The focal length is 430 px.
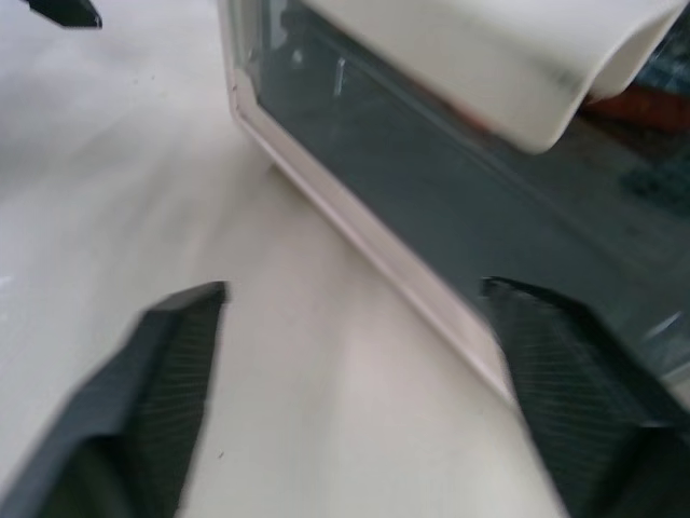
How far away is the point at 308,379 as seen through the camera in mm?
188

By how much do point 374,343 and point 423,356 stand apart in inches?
0.92

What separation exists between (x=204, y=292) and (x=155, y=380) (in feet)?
0.10

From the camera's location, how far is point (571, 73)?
70 millimetres

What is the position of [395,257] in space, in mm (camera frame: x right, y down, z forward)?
(27, -1, 197)

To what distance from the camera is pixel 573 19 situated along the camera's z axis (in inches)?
2.75

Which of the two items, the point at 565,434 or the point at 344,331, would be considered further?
the point at 344,331

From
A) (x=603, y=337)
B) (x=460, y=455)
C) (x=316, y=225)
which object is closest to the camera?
(x=603, y=337)

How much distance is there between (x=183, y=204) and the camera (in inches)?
9.59

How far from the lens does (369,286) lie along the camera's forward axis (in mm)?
220

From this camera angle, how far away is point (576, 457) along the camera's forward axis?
6.7cm

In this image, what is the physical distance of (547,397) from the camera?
0.07 metres

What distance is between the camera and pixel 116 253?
0.724 ft

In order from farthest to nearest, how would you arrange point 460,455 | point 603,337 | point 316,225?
point 316,225 > point 460,455 > point 603,337

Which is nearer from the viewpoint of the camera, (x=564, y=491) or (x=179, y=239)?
(x=564, y=491)

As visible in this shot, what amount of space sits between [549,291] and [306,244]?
0.16 metres

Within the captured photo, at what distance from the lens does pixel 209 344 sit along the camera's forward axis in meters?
0.09

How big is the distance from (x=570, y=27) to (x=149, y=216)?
221mm

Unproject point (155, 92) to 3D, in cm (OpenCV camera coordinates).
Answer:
(-13.0, -12.1, 30.5)

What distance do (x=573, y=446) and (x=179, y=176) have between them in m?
0.24

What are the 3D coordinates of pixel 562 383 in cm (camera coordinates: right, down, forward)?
(3.7, 2.0, 6.9)
